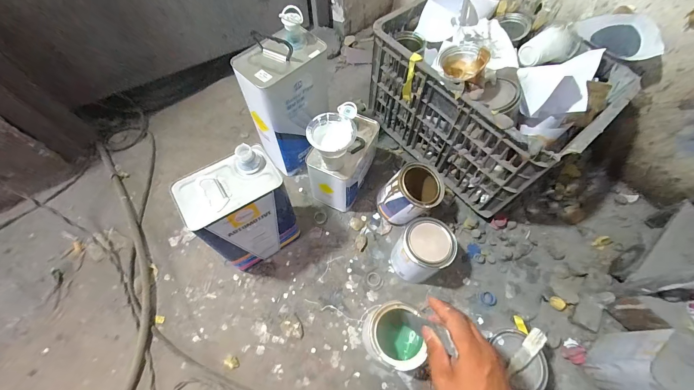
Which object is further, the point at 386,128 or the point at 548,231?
the point at 386,128

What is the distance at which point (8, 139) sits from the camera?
2.113 feet

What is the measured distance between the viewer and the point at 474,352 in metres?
0.293

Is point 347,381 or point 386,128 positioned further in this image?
point 386,128

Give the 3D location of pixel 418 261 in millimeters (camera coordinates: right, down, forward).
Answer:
(138, 128, 568)

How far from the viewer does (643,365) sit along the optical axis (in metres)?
0.470

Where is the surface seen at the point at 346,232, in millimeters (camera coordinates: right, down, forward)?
(-2, 91, 717)

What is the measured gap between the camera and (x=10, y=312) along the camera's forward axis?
62.6 centimetres

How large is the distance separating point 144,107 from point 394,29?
807mm

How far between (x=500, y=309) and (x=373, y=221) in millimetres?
342

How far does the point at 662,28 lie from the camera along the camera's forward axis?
22.43 inches

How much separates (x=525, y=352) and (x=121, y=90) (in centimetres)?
119.9

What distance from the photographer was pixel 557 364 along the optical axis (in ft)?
1.978

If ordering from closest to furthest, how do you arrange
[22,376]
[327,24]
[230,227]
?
1. [230,227]
2. [22,376]
3. [327,24]

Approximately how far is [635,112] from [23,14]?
140.3 cm

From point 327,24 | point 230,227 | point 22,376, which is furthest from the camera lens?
point 327,24

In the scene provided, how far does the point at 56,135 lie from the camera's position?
0.758m

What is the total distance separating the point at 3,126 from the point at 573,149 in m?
1.133

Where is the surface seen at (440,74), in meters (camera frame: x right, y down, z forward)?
(0.182, -0.235, 0.572)

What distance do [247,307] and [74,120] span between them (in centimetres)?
70.5

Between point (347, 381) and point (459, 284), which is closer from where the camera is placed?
point (347, 381)

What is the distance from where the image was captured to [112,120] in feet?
2.896

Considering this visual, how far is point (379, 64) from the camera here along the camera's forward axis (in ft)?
2.362
